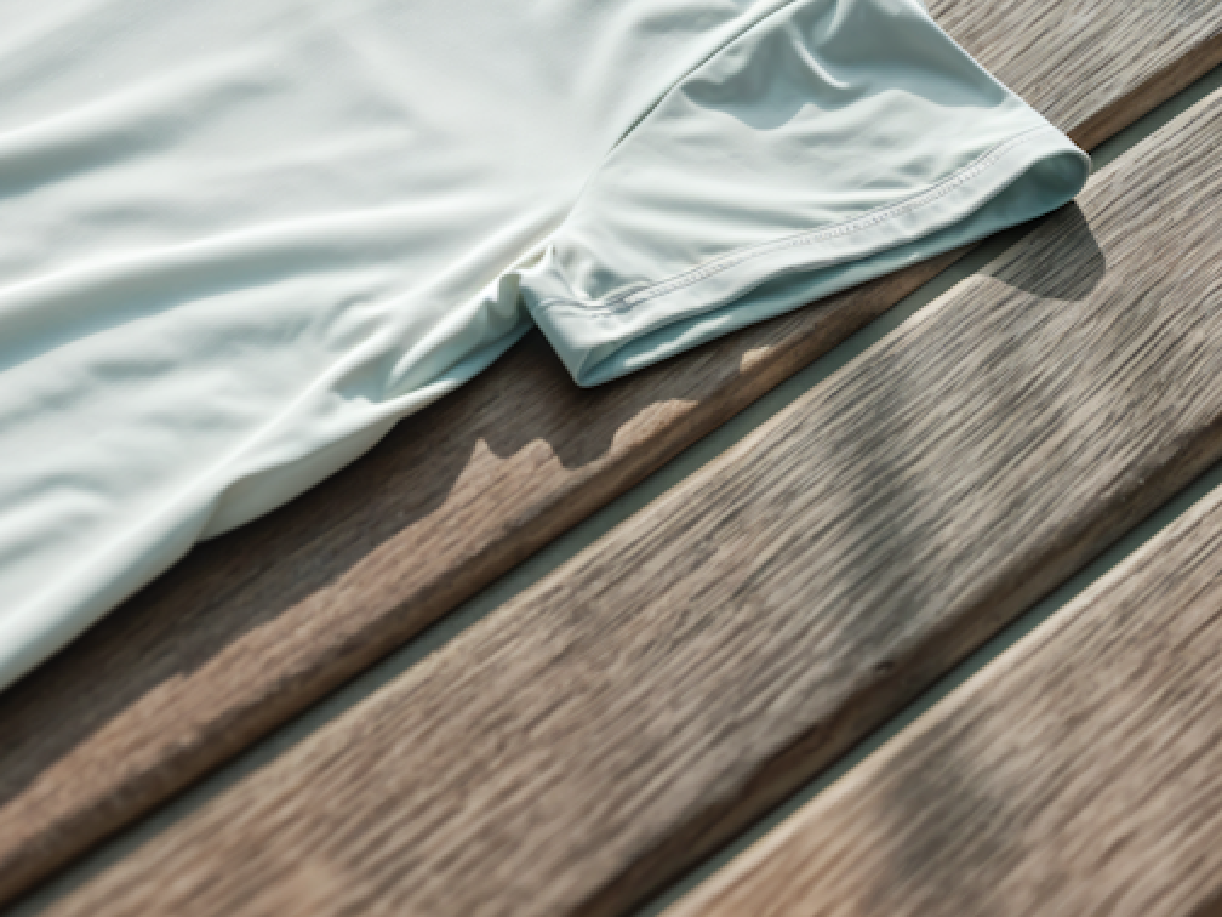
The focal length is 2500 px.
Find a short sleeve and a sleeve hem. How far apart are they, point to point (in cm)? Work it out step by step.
Short sleeve: pixel (791, 180), depth ≈ 80.4 cm
Sleeve hem: pixel (815, 258), depth ≈ 79.5 cm
Gap in the image plane ≈ 2.5 cm
Depth gap = 80.4 - 79.5 = 0.9 cm
Distance = sqrt(gap in the image plane^2 + depth gap^2) = sqrt(2.5^2 + 0.9^2) = 2.7 cm
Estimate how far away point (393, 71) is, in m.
0.822
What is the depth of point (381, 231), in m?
0.783
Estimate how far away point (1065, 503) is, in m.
0.773
